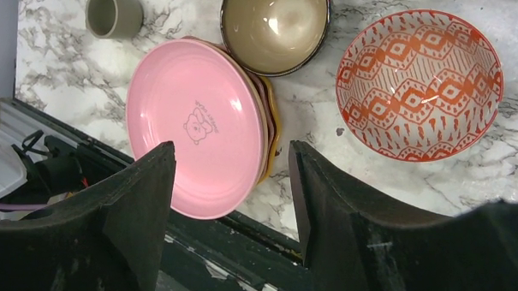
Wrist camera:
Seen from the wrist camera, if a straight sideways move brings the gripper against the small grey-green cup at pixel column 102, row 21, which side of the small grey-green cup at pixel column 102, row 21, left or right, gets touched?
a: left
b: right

b

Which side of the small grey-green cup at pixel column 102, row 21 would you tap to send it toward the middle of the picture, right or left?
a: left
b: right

a

